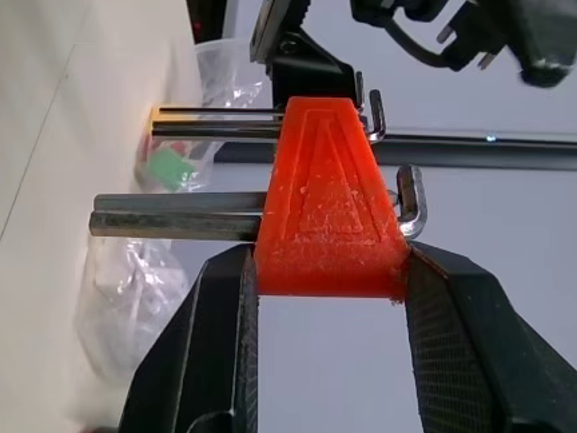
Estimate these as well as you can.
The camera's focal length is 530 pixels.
**Question:** What's the camera depth reading for the hex key holder @ (334, 207)? Use centimeters.
**Answer:** 10.3 centimetres

**Question:** Work out how far the point at (378, 230) is from the hex key holder @ (334, 207). Use centimeters.
**Answer:** 1.0 centimetres

**Question:** What's the length of the vector from the point at (155, 259) to the point at (72, 22)? Use centimeters.
**Answer:** 20.6 centimetres

**Question:** closer one? the point at (378, 230) / the point at (72, 22)
**Answer:** the point at (378, 230)

**Question:** I'd like the distance from the camera to the point at (112, 209). Use centimeters.
**Answer:** 10.8 centimetres

**Question:** Estimate the real-world distance between the point at (211, 231) and the point at (478, 380). Use centimeters.
**Answer:** 5.8 centimetres

**Question:** Which object, the point at (478, 380) or the point at (326, 162), has more distance to the camera?
**Answer:** the point at (326, 162)

